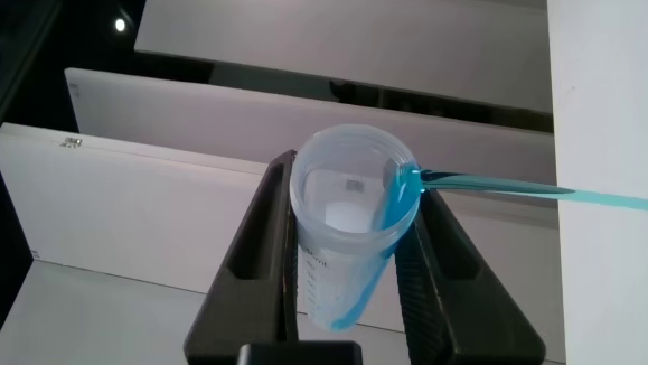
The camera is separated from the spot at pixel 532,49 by 142.7 centimeters.
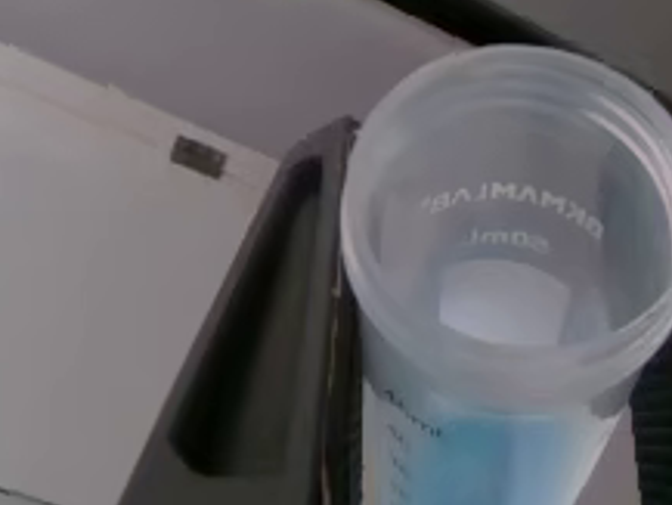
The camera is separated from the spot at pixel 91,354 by 91.4 centimeters.
